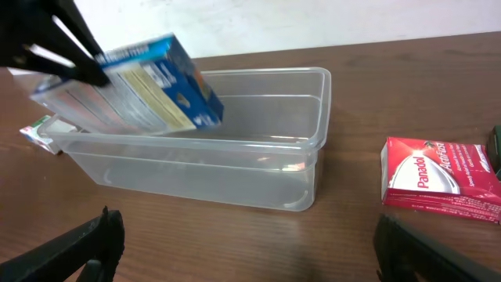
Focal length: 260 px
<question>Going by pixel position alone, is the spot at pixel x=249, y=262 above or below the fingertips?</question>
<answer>below</answer>
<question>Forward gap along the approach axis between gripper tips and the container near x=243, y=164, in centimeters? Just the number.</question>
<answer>11.4</answer>
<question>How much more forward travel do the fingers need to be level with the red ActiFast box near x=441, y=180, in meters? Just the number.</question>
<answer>0.112</answer>
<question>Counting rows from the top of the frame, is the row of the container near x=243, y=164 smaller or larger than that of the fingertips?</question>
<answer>smaller</answer>
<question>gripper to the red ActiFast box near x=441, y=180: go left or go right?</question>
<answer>right</answer>
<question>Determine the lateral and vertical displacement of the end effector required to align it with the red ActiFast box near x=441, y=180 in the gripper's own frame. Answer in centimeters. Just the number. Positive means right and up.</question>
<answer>16.6, -5.1</answer>
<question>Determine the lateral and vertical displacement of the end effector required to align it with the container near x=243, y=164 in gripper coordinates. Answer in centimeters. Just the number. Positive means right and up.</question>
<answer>-0.5, -3.6</answer>
